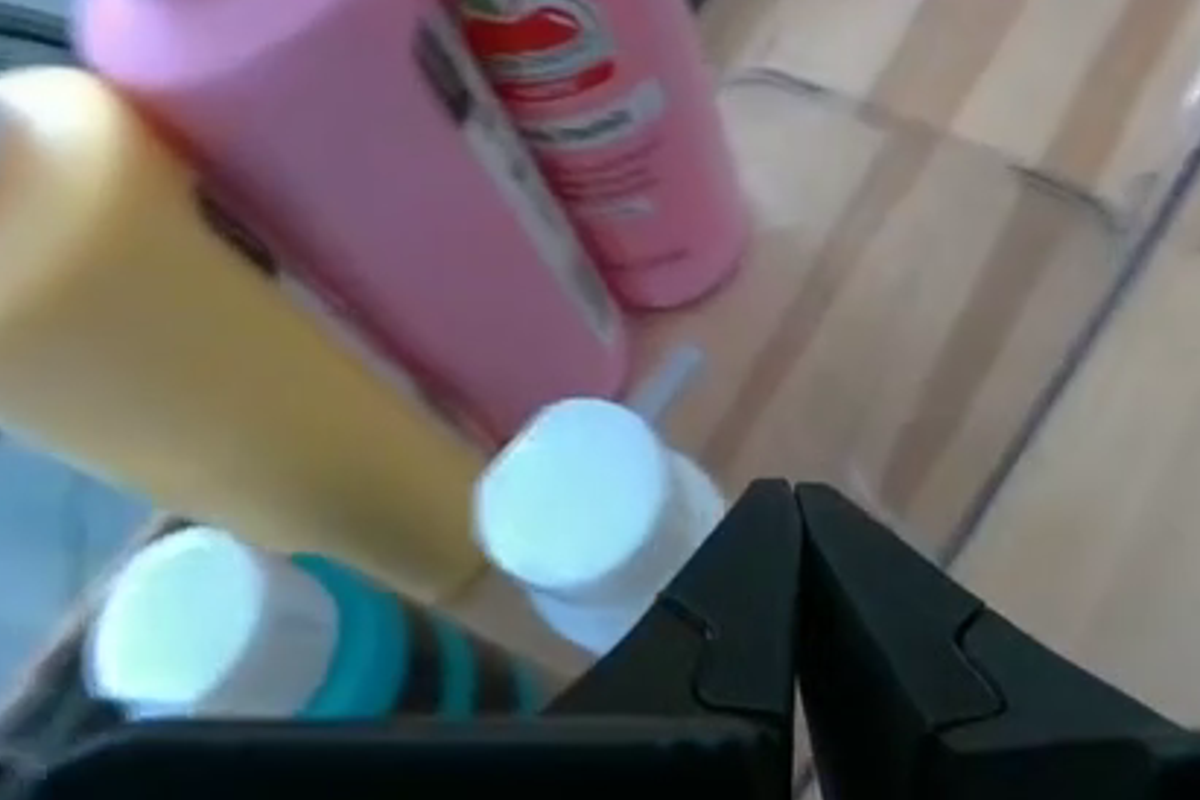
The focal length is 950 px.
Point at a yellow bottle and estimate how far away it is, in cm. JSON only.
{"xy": [21, 278], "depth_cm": 11.8}
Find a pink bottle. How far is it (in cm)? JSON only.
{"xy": [264, 21], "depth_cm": 12.8}
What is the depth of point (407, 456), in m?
0.198
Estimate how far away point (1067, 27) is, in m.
0.275
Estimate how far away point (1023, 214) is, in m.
0.250
